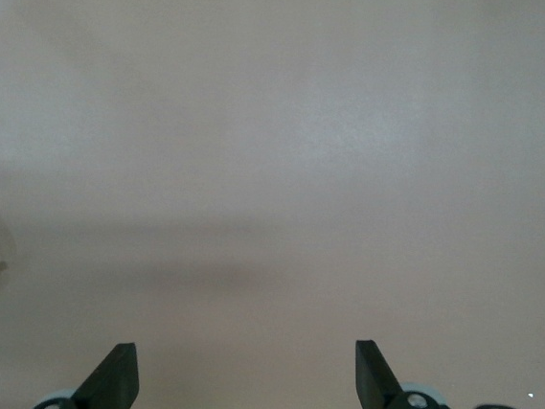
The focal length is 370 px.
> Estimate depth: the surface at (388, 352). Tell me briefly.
Somewhere near 671 millimeters.
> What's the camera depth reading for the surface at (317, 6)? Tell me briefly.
Close to 613 millimeters.
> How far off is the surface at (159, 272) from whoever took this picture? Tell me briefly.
Close to 674 millimeters.
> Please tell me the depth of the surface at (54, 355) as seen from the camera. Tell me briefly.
I'd say 700 millimeters.
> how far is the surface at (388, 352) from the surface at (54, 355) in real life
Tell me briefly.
It comes to 633 millimeters.
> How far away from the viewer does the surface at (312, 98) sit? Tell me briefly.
It's 630 millimeters away.
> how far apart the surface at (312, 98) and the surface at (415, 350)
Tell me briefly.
Approximately 487 millimeters.
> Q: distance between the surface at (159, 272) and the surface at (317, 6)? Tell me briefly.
Best guess: 535 millimeters.
